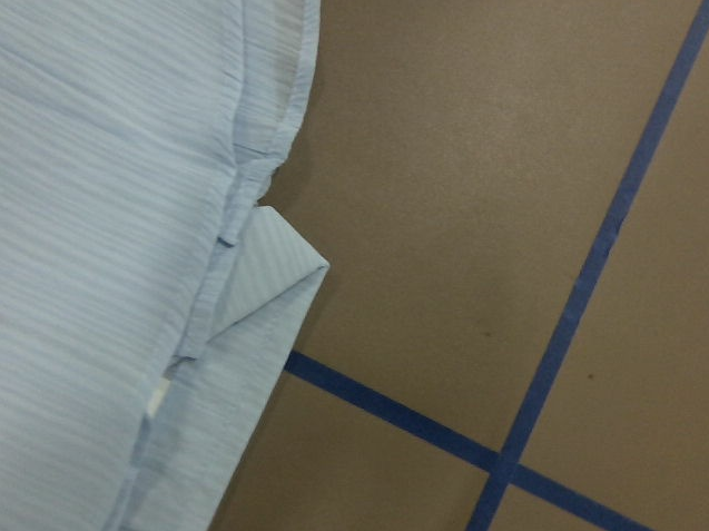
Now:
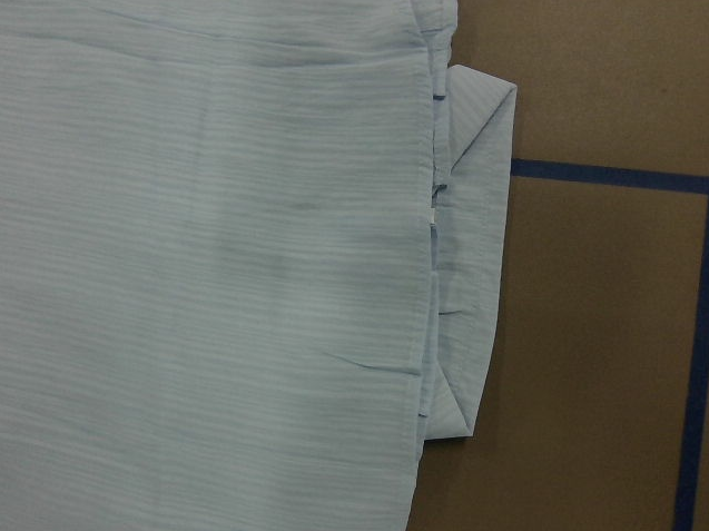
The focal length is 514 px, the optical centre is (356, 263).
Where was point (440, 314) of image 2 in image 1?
[120, 529]
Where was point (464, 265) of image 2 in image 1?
[178, 473]
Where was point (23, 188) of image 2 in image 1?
out of view
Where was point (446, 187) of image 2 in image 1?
[195, 361]
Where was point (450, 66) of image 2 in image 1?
[258, 205]
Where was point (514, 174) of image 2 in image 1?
[289, 371]
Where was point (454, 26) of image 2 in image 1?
[283, 157]
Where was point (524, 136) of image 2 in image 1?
[316, 328]
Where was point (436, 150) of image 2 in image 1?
[196, 312]
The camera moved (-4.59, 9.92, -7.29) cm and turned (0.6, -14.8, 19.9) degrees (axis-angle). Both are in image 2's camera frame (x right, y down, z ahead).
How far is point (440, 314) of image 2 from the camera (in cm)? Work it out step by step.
In image 1: (120, 529)
Lens distortion: small
With the camera's turn undone = (120, 529) rotated by (-0.6, 14.8, -19.9) degrees = (360, 560)
Shift in y = 560 − 314 = 246 px
Pixels from centre = 560 − 263 = 297 px
Depth = (focal length × move down − pixels from centre × move ahead) / shift = (514 × 9.92 − 297 × (-7.29)) / 246 = (5098.88 − (-2165.13)) / 246 = 7264.01 / 246 = 29.5 cm
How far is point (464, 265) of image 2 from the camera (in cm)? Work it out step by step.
In image 1: (178, 473)
Lens distortion: small
With the camera's turn undone = (178, 473) rotated by (-0.6, 14.8, -19.9) degrees = (393, 496)
Shift in y = 496 − 265 = 231 px
Pixels from centre = 496 − 263 = 233 px
Depth = (focal length × move down − pixels from centre × move ahead) / shift = (514 × 9.92 − 233 × (-7.29)) / 231 = (5098.88 − (-1698.57)) / 231 = 6797.45 / 231 = 29.4 cm
